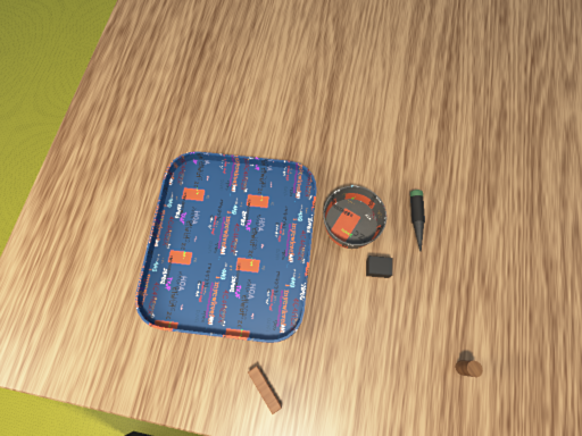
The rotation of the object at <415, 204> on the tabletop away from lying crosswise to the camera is 88 degrees.
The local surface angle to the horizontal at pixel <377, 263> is 0 degrees.
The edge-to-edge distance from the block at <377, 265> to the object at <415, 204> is 1.7 in.
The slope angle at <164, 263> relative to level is 0 degrees.
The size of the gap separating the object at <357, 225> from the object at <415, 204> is 1.7 in.
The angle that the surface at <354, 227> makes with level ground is 0 degrees.
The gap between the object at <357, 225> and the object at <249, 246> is 0.5 in.
